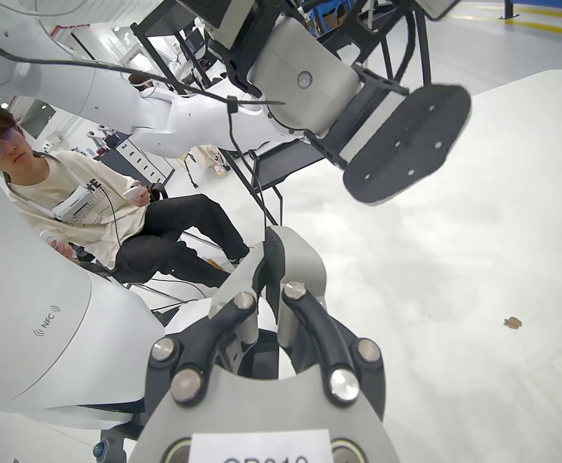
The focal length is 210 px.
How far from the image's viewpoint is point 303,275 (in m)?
0.084

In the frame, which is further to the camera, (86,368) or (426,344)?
(86,368)

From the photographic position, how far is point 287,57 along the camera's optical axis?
111 mm

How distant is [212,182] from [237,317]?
1797 mm

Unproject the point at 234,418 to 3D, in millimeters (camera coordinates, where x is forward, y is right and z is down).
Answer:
(51, -10, 46)

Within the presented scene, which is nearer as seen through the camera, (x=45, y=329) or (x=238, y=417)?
(x=238, y=417)

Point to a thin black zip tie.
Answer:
(231, 130)

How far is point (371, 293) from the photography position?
0.839ft

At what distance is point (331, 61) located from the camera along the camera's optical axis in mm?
111

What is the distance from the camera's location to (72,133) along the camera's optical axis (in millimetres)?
3274

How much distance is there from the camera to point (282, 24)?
0.337ft

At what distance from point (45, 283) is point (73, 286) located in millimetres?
35

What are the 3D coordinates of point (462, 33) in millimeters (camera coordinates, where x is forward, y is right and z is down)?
(1514, 1512, -1570)

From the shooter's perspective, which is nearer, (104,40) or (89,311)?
(89,311)

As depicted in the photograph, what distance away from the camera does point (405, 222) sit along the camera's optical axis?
0.290 metres

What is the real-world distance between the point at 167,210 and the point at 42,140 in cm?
429.1

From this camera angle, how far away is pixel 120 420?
1.118ft

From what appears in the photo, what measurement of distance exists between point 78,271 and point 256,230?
34.51 inches
